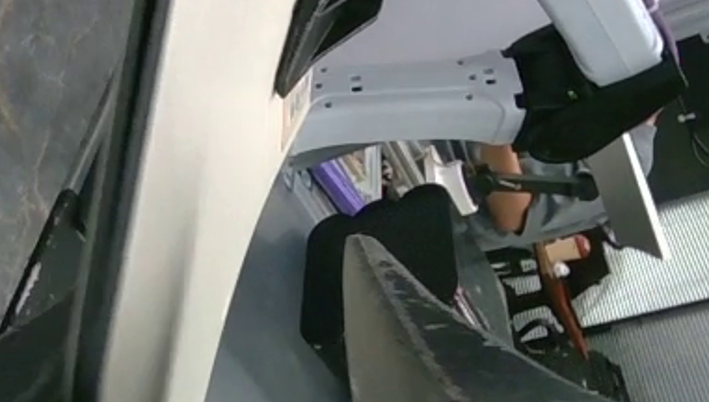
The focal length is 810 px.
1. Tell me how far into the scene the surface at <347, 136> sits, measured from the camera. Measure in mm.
That's 622 mm.
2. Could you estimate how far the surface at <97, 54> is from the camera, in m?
It's about 0.687 m away.
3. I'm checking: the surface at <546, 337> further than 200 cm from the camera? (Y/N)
Y.
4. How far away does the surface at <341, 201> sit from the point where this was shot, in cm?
Looks like 113.7 cm.
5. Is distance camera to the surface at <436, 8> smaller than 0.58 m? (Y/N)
N.
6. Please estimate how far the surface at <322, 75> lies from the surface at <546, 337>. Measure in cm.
Somewhere around 345.5 cm.
